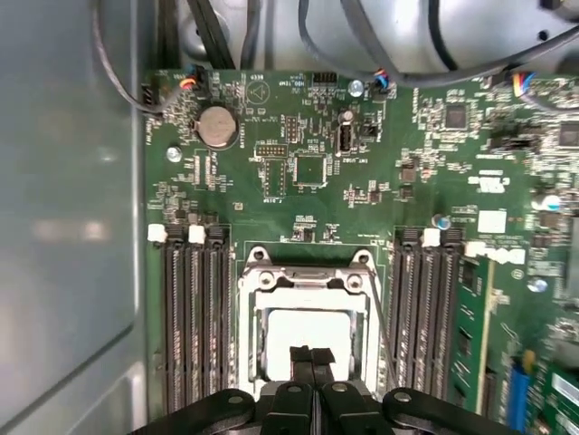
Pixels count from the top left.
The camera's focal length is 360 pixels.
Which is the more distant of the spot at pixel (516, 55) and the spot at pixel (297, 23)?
That's the spot at pixel (297, 23).
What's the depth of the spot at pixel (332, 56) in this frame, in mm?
Roughly 197 mm.
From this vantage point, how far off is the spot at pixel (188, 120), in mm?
About 189 mm.
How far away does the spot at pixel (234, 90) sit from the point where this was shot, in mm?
Estimated at 186 mm.
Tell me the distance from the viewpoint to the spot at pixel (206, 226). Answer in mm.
The spot at pixel (206, 226) sits about 190 mm away.
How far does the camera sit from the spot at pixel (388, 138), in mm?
Approximately 185 mm.
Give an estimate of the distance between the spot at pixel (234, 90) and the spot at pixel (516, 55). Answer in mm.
Approximately 138 mm.
